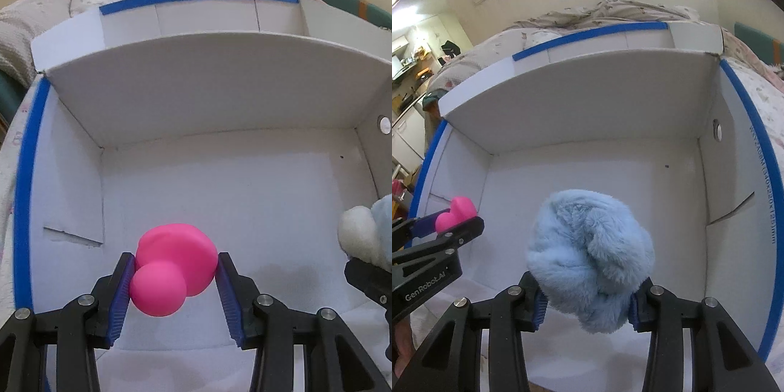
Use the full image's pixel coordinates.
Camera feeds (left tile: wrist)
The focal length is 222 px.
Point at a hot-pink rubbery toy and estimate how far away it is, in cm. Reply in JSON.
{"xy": [174, 271], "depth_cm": 9.9}
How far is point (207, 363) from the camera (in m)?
0.15
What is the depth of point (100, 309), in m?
0.07
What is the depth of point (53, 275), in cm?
11.7
